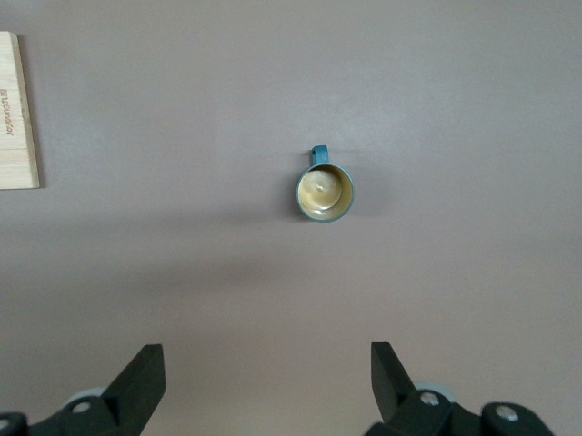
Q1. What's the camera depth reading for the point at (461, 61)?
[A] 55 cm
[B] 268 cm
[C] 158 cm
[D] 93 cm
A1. [A] 55 cm

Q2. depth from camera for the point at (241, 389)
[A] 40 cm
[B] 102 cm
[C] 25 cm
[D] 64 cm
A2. [D] 64 cm

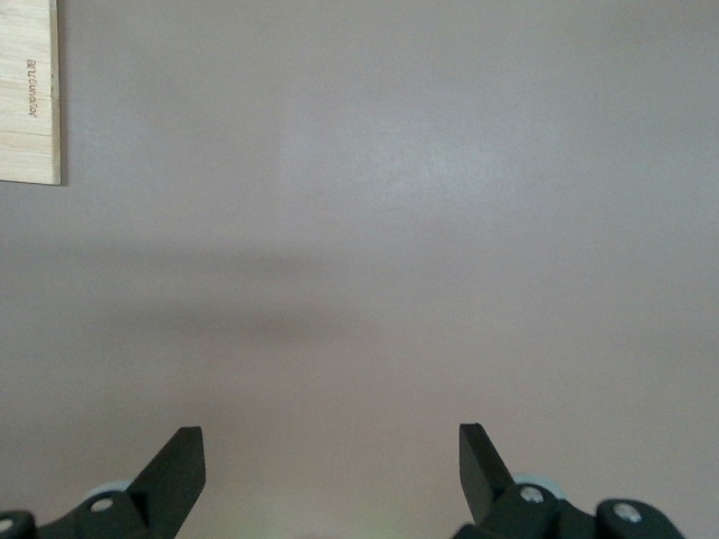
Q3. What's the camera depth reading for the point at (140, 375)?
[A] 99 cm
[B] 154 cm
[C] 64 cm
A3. [C] 64 cm

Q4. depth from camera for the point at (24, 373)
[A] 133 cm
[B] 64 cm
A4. [B] 64 cm

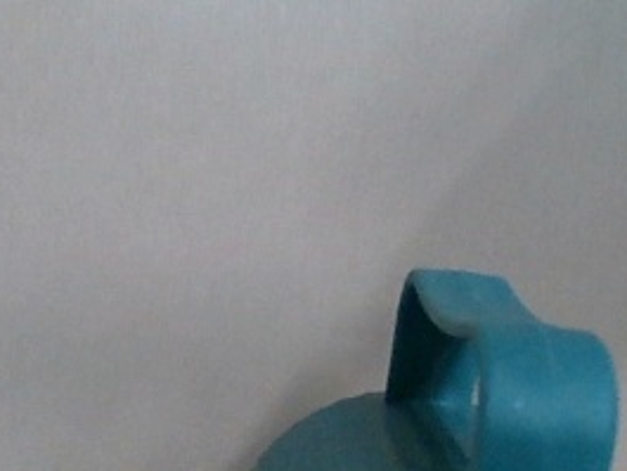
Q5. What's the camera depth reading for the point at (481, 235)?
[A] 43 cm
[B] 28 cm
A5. [B] 28 cm

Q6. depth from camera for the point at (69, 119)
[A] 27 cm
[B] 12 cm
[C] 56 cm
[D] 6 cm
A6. [A] 27 cm

